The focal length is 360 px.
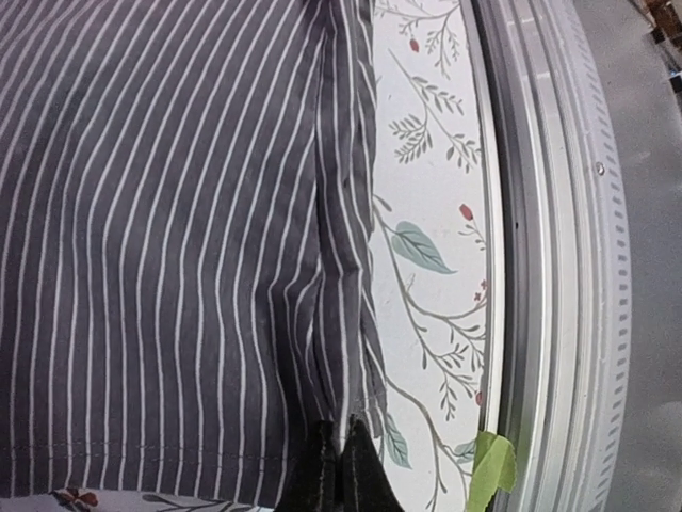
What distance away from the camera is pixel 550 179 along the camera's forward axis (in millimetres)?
189

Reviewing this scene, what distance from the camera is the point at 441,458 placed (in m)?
0.140

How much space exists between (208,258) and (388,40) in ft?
0.428

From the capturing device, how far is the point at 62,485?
8.0 cm

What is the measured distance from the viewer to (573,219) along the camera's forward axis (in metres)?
0.193

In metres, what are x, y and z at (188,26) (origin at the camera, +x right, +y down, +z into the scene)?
(-0.058, -0.086, 0.113)

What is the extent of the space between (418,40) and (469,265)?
0.116 m

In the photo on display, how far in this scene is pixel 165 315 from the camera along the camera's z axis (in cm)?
10.1

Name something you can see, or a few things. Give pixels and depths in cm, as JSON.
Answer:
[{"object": "metal table rail", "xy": [554, 267], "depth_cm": 18.1}, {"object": "striped cloth", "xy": [160, 235], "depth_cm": 10.3}]

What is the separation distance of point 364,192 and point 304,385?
73 millimetres

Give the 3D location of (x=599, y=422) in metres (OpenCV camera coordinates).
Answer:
(0.182, 0.120, 0.188)

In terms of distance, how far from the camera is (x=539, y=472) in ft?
0.542

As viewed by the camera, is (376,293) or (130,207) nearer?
(130,207)

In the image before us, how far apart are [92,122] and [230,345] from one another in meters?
0.088

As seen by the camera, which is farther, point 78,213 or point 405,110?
point 405,110

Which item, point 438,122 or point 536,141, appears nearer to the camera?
point 438,122

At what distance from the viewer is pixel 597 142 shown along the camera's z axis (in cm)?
21.9

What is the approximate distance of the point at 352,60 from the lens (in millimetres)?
138
